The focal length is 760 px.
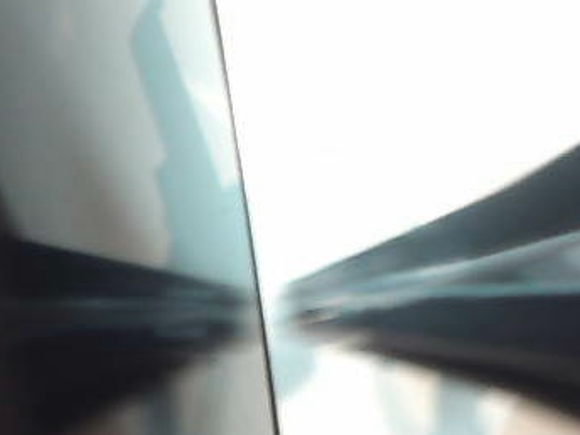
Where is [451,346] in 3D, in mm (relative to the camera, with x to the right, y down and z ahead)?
(24, 19, 115)

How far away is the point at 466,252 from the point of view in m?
0.112

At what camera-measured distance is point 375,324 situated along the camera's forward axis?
12.0 centimetres

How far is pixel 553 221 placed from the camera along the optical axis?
10.9 cm

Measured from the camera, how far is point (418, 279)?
4.46 inches

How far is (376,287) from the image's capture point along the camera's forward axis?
0.117 metres

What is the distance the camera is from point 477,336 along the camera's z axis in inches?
4.44

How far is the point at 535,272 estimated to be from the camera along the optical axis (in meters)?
0.111

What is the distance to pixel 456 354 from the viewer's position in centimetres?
11.6

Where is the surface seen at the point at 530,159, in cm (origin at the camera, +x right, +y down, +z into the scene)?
(6.4, -1.6, 20.4)

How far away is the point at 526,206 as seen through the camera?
0.112 m
